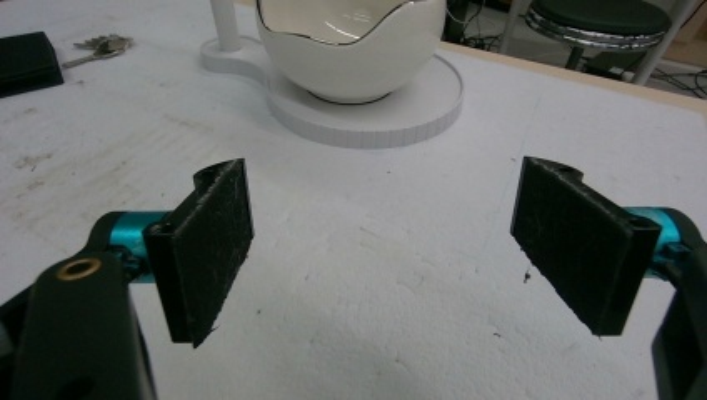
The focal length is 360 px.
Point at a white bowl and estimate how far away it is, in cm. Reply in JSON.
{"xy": [349, 47], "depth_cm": 21.9}
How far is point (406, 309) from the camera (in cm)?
17.2
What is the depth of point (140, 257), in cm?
7.8
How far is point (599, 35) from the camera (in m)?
0.821
